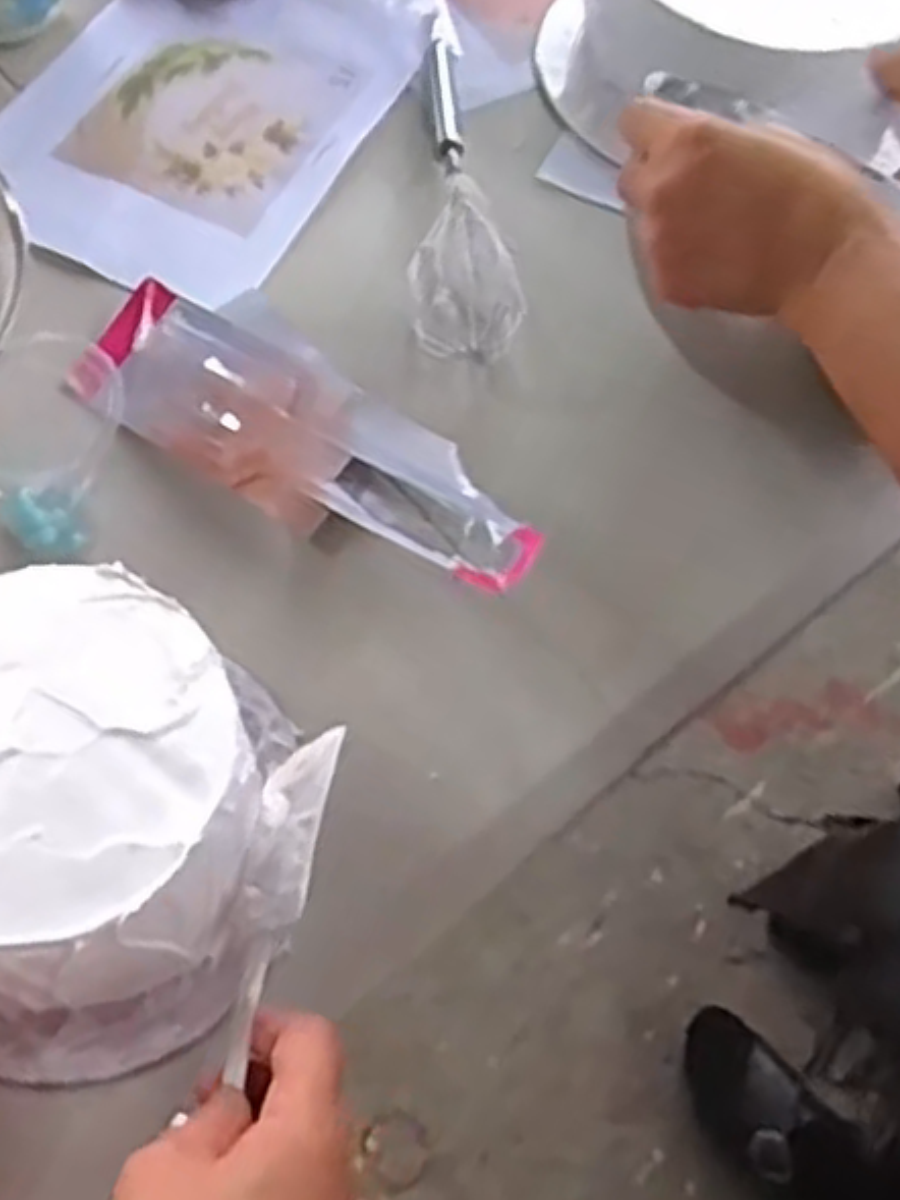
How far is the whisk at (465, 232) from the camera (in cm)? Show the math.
Endpoints: (437, 14), (473, 362)
True span: about 20.6 cm
Apparent span = sqrt((473 - 437)^2 + (362 - 14)^2) = 350 px
Focal length: about 1290 px
Distance = focal length * true span / apparent span = 1290 * 20.6 / 350 = 75.9 cm
